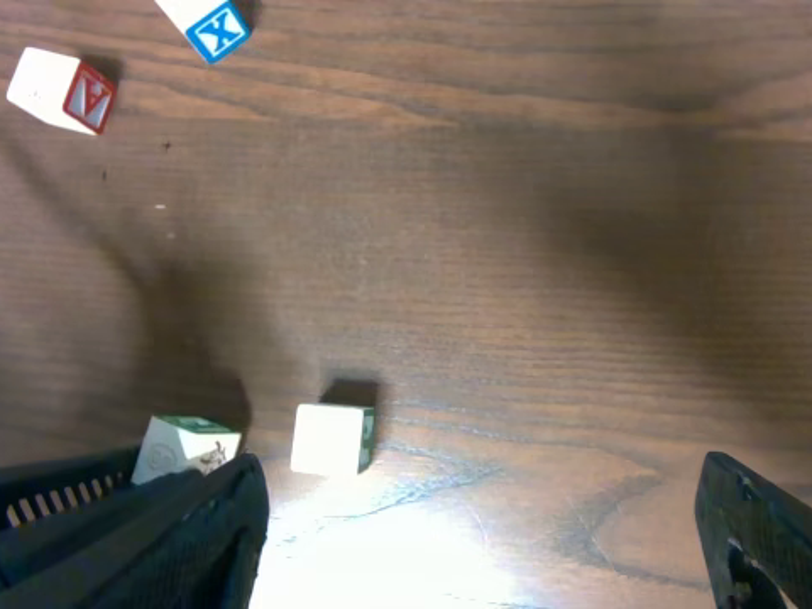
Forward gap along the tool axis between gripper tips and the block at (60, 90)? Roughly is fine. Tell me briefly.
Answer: Something like 9 inches.
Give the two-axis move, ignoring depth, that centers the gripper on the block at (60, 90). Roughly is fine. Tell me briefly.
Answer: 8 inches left and 2 inches up, roughly.
